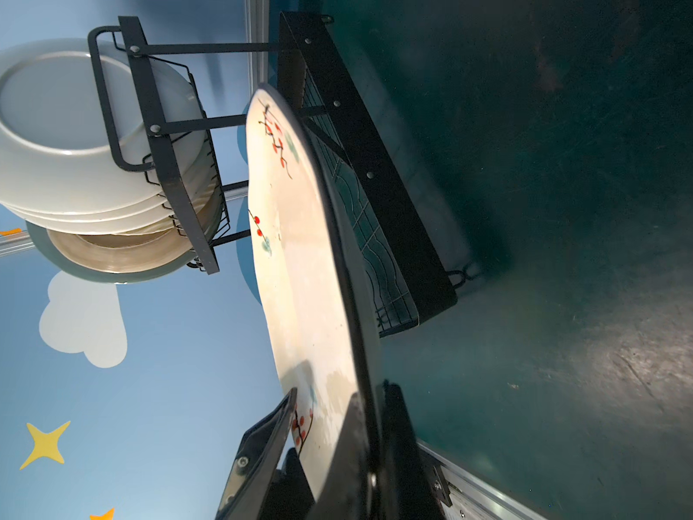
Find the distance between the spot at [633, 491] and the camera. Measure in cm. About 21cm
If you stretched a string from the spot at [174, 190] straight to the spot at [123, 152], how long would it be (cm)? About 5cm
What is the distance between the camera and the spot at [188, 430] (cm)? About 79cm
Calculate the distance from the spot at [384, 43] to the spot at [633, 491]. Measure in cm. About 43cm
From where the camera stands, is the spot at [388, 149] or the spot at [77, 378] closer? The spot at [388, 149]
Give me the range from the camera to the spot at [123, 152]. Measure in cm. About 27cm
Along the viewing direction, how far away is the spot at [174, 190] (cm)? About 27cm
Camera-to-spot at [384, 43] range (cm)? About 30cm
